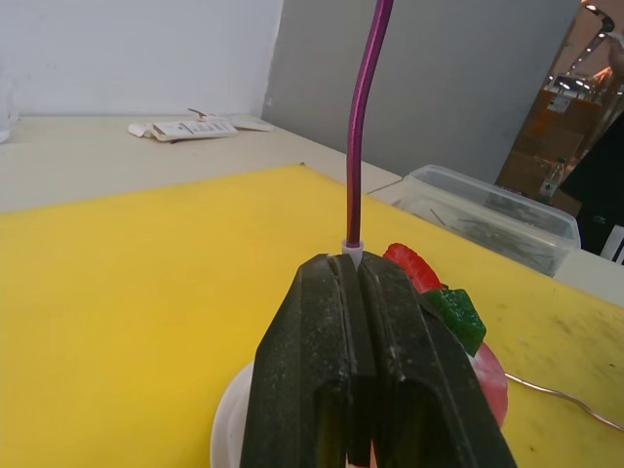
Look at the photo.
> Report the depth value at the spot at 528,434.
Roughly 21.1 cm
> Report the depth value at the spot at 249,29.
Roughly 82.5 cm
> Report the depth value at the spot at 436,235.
Roughly 44.7 cm
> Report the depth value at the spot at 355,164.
Roughly 8.9 cm
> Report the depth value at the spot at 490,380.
Roughly 12.6 cm
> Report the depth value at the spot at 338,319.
Roughly 6.4 cm
